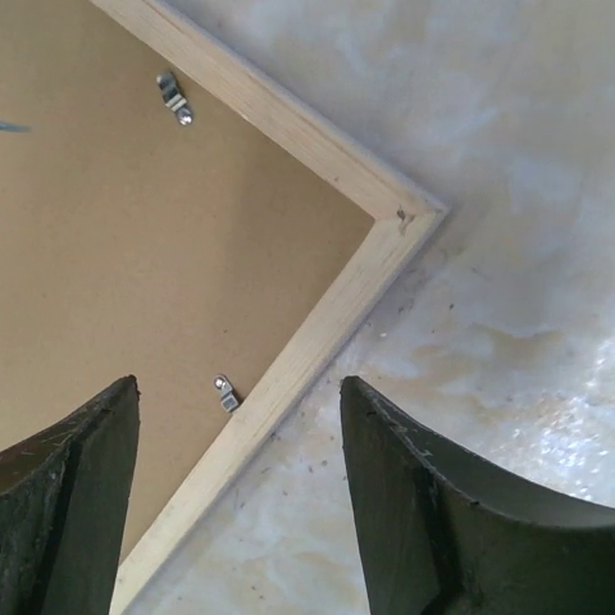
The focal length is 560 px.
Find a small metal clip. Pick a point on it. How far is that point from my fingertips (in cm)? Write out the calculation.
Where the fingertips would meet: pixel (240, 388), depth: about 14.9 cm
Small metal clip: pixel (165, 80), depth: about 21.9 cm
Forward = object depth - fingertip depth = 21.9 - 14.9 = 7.0 cm
Right of the fingertips: about -3.1 cm
Down from the fingertips: about -11.2 cm
Straight-line distance = sqrt(forward^2 + right^2 + down^2) = sqrt(7.0^2 + (-3.1)^2 + (-11.2)^2) = 13.6 cm
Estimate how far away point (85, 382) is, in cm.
27.1
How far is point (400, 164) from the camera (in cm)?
19.7
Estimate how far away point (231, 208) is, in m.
0.22
